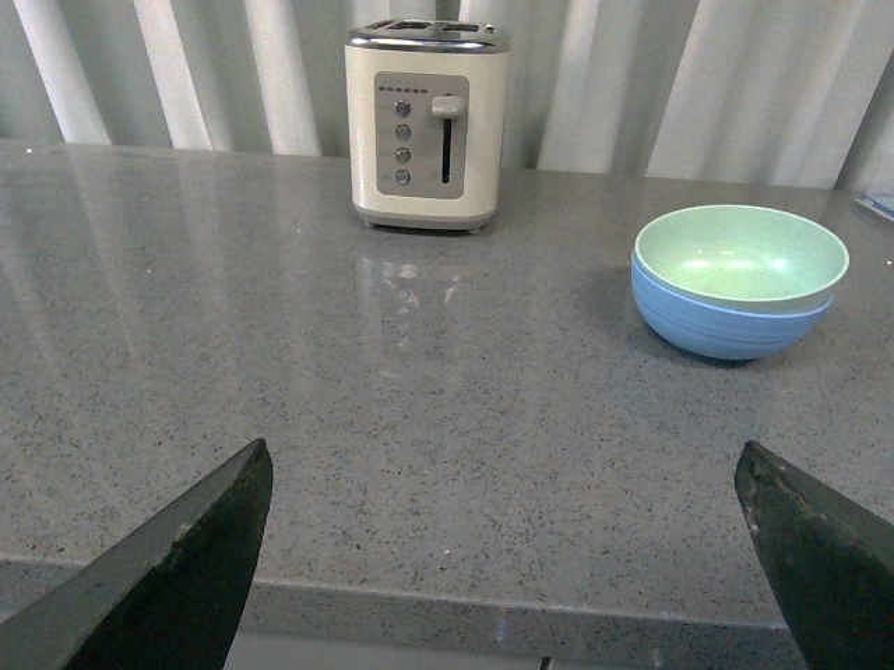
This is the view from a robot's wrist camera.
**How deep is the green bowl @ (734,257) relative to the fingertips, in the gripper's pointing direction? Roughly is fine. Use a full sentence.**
Projected onto the approach axis, the distance from the fingertips to the green bowl @ (734,257) comes to 35 centimeters.

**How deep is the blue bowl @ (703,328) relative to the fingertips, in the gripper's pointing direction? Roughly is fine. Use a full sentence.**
Projected onto the approach axis, the distance from the fingertips to the blue bowl @ (703,328) comes to 25 centimeters.

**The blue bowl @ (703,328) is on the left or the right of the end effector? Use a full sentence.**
In this image, the blue bowl @ (703,328) sits on the gripper's right.

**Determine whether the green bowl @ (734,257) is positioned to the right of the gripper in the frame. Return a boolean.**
True

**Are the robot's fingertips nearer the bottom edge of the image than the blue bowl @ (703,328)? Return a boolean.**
True.

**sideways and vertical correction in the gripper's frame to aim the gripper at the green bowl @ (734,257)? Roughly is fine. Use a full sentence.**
Aligning the claw with the green bowl @ (734,257) in gripper coordinates takes 23 centimeters right and 10 centimeters down.

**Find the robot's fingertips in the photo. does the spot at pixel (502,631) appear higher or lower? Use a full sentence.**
The spot at pixel (502,631) is lower in the photo.

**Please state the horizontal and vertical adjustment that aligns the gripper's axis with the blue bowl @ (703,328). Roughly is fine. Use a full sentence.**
The in-plane displacement from the gripper axis to the blue bowl @ (703,328) amounts to 16 centimeters right and 11 centimeters down.

